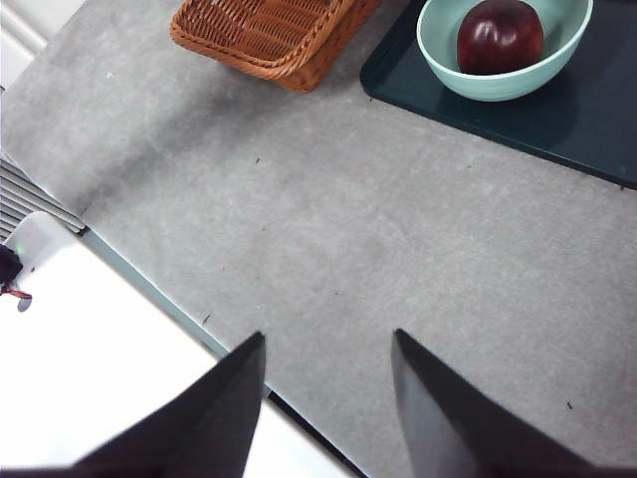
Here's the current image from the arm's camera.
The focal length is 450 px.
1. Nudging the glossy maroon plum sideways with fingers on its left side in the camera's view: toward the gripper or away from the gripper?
away from the gripper
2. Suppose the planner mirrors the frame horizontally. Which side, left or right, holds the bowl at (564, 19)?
left
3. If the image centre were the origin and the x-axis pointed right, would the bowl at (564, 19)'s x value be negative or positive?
positive
